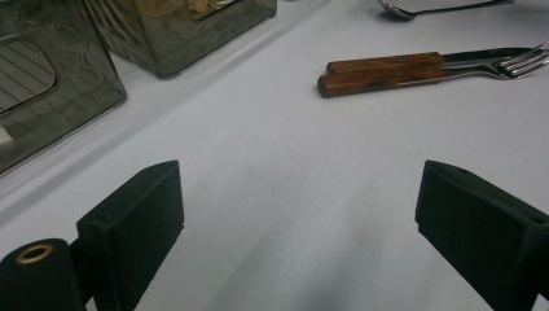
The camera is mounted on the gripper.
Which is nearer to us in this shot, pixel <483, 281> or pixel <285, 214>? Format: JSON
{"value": "pixel <483, 281>"}
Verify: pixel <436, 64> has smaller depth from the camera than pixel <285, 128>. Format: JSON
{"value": false}
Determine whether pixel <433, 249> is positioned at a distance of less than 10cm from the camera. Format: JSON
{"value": false}
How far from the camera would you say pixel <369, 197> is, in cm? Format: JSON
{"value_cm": 15.1}
